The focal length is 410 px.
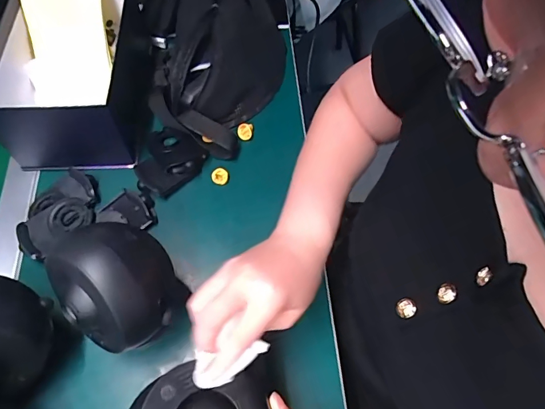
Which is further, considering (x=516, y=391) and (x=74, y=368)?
(x=74, y=368)

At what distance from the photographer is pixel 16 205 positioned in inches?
19.00

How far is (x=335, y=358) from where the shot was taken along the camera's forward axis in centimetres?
41.8

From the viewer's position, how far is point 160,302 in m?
0.335

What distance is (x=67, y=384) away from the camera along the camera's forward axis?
383 millimetres

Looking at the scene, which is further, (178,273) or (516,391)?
(178,273)

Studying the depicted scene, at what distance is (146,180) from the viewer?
18.79 inches

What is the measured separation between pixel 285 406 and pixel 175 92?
0.369 m

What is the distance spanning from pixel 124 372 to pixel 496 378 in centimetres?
32.3

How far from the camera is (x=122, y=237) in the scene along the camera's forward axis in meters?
0.340

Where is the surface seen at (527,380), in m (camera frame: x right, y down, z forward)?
(0.128, 0.089, 0.210)

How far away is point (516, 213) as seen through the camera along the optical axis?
229 millimetres

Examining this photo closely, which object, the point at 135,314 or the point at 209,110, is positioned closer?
the point at 135,314

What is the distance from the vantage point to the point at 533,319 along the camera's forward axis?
214mm

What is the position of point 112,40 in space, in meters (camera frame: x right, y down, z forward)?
(-0.214, -0.218, 0.536)

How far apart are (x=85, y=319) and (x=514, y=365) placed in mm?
307

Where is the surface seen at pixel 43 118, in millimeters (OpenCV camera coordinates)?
(-243, -91, 417)

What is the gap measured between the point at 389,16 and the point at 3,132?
1399 millimetres

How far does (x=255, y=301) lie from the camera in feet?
0.948

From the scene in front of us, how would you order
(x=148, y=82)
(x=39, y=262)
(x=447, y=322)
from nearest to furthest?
(x=447, y=322)
(x=39, y=262)
(x=148, y=82)

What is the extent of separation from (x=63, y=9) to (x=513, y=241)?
0.645 m

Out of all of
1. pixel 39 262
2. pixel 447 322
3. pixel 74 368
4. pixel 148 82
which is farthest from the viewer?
pixel 148 82

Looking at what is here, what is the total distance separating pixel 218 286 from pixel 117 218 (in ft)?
0.734
